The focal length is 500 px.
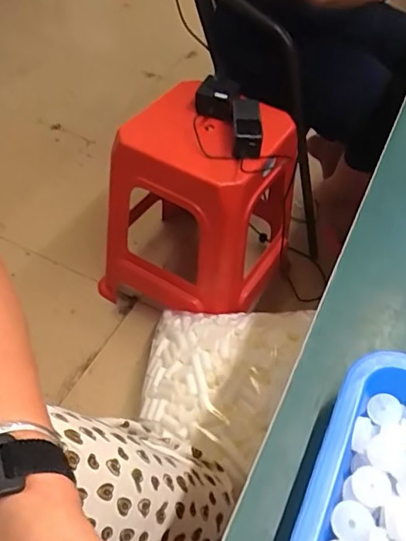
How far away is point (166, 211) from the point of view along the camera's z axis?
1.606 meters

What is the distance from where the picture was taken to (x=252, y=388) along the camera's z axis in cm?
91.7

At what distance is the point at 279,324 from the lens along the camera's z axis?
993 mm

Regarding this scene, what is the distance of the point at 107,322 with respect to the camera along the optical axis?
1274 millimetres

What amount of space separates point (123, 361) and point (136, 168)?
0.474 meters

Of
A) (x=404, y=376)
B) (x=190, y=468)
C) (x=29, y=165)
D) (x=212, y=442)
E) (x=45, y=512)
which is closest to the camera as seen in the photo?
(x=45, y=512)

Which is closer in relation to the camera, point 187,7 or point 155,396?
point 155,396

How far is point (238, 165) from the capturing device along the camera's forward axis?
37.25 inches

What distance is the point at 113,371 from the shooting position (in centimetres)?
120.0

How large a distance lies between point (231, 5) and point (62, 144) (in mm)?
959

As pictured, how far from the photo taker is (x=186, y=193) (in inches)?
38.78

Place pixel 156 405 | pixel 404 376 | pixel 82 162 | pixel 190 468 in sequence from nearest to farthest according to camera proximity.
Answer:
pixel 404 376, pixel 190 468, pixel 156 405, pixel 82 162

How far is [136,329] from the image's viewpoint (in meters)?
1.258

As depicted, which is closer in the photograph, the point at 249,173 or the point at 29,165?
the point at 249,173

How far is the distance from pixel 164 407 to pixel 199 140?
53.7 centimetres

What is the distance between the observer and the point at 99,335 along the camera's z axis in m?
1.242

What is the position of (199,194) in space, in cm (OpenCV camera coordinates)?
(-0.7, -15.0, 97.0)

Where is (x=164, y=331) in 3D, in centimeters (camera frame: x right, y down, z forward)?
(-8.4, 13.3, 109.1)

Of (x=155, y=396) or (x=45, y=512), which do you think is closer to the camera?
(x=45, y=512)

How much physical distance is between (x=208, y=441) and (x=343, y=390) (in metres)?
0.608

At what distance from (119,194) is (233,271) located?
0.303 meters

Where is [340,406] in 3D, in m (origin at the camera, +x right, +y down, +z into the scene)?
(0.084, 0.083, 0.307)

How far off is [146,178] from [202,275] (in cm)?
25.3
